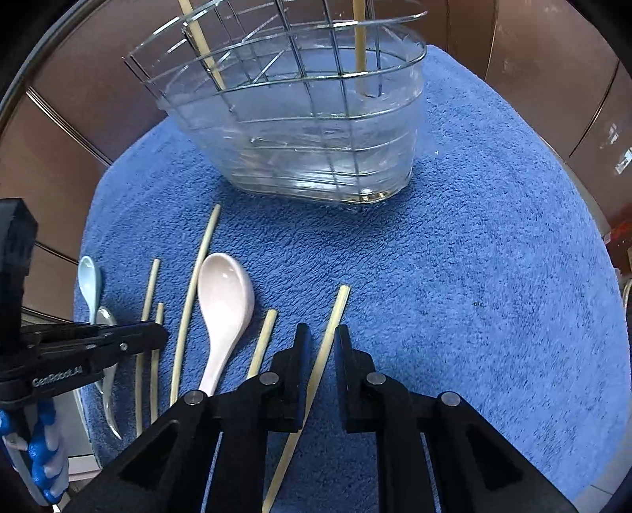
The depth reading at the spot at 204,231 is 171 mm.
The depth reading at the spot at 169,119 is 256 mm.
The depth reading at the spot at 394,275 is 135 mm.
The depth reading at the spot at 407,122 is 86 mm.
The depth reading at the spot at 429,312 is 125 mm.
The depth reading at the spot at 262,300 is 145 mm.
